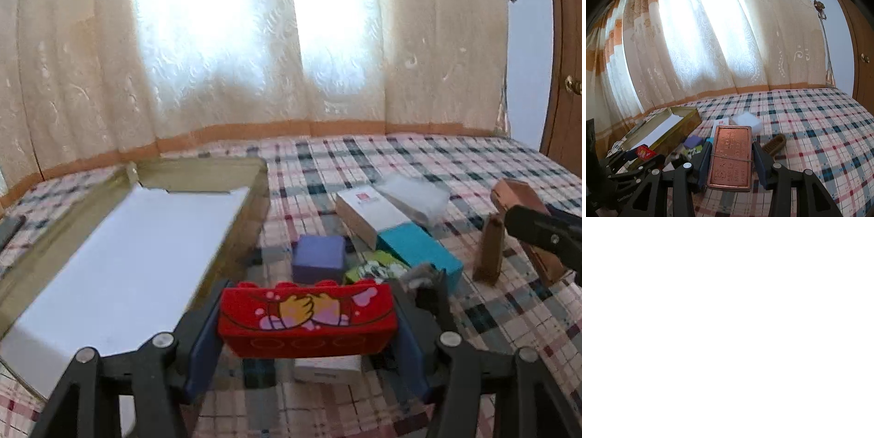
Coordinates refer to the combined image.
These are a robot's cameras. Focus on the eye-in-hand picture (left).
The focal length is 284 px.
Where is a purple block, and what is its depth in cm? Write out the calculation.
Pixel: (319, 259)
Edge pixels: (291, 259), (346, 259)
Size in the image = 346 - 291 = 55 px
Actual size ~ 4.0 cm
Distance = focal length * actual size / size in the image = 284 * 4.0 / 55 = 20.7 cm
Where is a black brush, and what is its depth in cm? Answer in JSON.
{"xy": [430, 296], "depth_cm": 12.4}
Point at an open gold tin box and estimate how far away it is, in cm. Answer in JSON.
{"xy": [120, 247], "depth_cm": 24.1}
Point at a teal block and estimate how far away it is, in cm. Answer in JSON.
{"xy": [421, 251], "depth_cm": 19.6}
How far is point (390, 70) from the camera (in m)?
0.46
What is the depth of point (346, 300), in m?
0.10
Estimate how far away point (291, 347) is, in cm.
9.2
